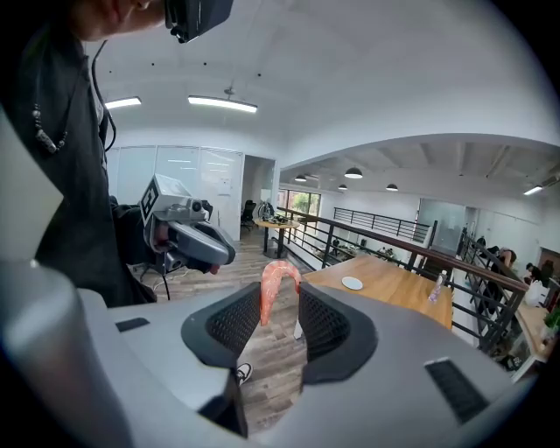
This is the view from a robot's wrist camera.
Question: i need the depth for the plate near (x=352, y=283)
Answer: About 2.6 feet.

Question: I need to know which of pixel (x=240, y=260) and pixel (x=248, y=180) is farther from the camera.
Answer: It's pixel (x=248, y=180).

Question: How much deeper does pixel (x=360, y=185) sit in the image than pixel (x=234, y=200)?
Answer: Something like 9.9 feet.

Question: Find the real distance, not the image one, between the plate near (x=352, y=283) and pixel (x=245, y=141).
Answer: 11.3 feet

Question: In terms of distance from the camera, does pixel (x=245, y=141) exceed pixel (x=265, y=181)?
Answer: No

